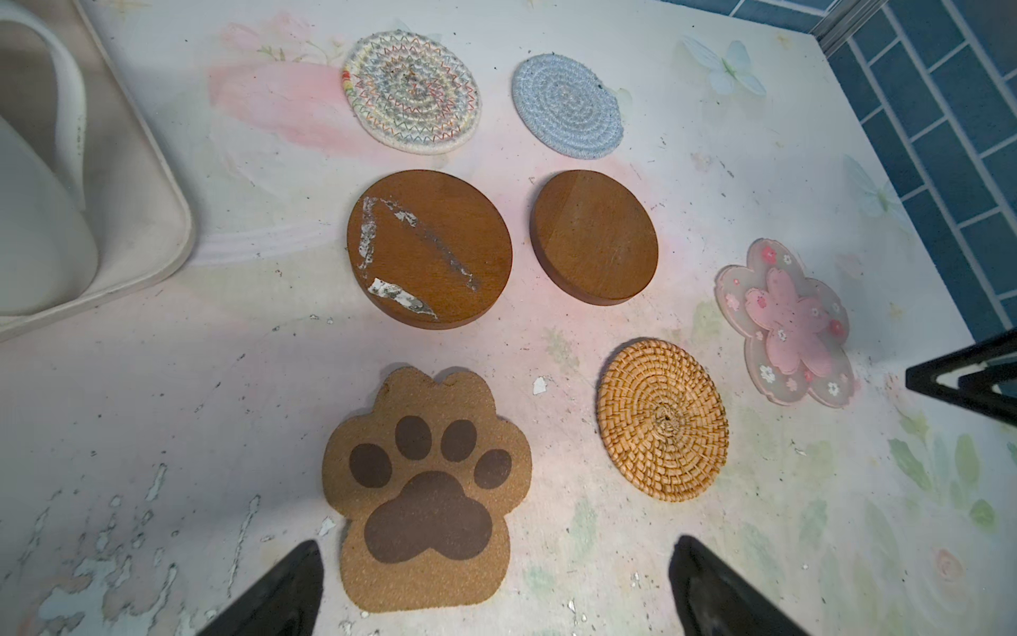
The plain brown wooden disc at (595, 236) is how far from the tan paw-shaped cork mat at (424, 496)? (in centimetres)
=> 21.2
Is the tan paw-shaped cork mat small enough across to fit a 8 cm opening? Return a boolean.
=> false
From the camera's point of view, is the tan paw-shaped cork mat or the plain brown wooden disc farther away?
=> plain brown wooden disc
